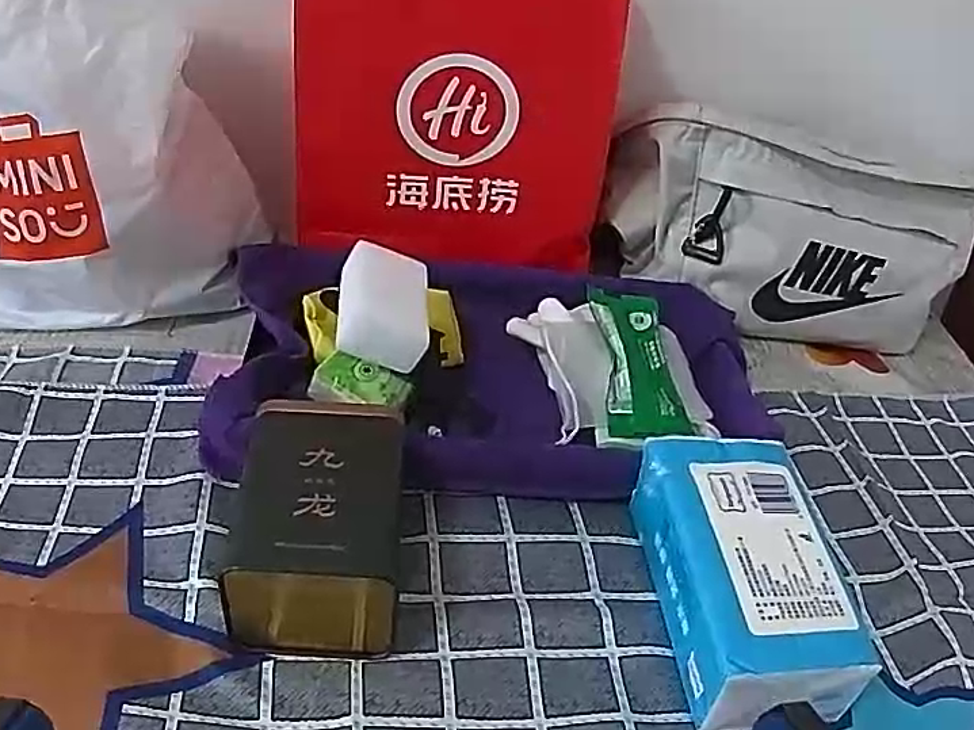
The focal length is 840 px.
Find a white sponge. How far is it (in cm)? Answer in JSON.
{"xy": [382, 321], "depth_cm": 48.7}
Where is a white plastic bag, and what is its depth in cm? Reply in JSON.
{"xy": [88, 192], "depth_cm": 47.7}
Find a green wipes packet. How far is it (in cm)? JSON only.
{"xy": [645, 401], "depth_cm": 49.9}
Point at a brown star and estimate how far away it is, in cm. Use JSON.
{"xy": [65, 639], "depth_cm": 38.6}
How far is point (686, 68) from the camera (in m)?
0.631
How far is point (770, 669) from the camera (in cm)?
33.9
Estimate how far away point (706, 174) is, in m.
0.582
